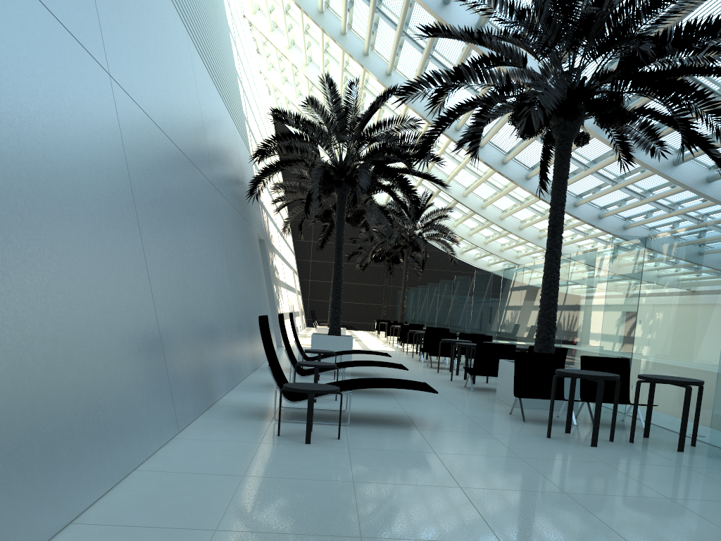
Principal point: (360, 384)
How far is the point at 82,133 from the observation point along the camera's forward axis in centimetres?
455

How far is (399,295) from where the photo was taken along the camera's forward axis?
3716 centimetres

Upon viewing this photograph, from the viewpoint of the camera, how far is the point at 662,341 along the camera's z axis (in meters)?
8.41

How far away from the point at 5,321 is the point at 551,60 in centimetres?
741

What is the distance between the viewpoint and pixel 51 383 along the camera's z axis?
3451 millimetres

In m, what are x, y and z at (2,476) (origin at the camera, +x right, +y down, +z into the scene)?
(-1.65, 0.42, 2.83)

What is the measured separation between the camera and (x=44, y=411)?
3313 millimetres

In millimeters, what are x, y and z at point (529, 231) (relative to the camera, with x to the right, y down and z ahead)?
(7449, -6744, 27003)

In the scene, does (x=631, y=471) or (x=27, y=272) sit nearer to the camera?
(x=27, y=272)

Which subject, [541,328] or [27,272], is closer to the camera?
[27,272]

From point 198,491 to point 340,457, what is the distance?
1534mm

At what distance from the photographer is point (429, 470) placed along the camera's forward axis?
16.8ft

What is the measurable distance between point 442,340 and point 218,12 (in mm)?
10218

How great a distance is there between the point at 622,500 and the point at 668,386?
4.23 m

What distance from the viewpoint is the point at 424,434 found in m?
6.64

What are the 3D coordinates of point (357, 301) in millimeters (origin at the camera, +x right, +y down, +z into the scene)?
(-204, -5390, 39572)

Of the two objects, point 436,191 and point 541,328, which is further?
point 436,191

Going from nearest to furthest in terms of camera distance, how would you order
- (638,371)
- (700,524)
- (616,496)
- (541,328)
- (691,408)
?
(700,524)
(616,496)
(691,408)
(638,371)
(541,328)

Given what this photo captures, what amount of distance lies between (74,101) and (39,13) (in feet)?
1.87

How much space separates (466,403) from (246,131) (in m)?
12.9

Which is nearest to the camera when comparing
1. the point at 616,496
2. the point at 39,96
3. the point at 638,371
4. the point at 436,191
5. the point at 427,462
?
the point at 39,96

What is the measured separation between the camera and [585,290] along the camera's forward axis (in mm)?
11051

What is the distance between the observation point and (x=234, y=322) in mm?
10329
